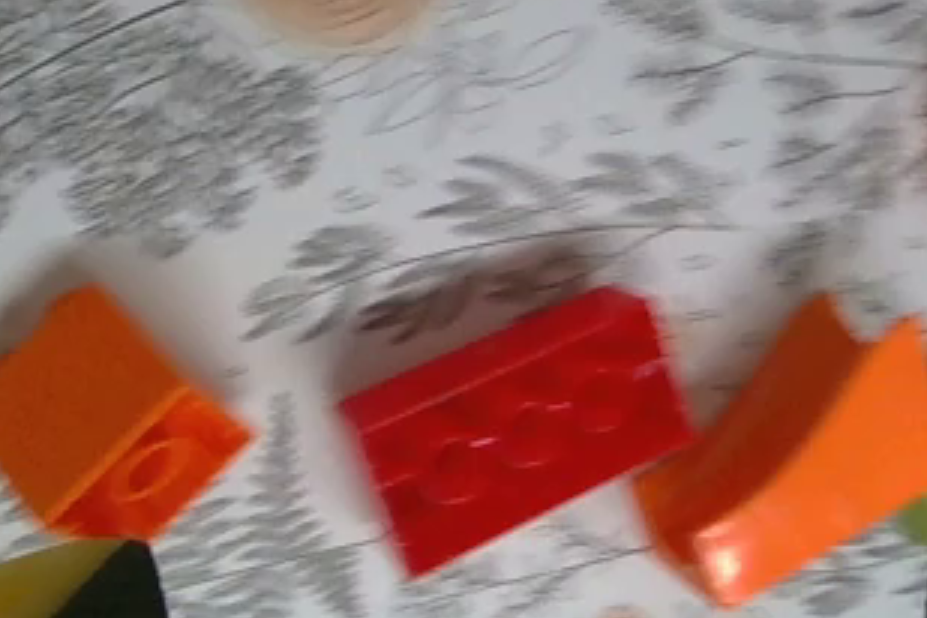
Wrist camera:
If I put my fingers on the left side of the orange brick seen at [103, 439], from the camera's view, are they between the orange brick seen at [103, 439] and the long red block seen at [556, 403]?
No.

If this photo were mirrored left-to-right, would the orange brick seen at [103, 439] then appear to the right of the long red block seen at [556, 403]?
Yes.

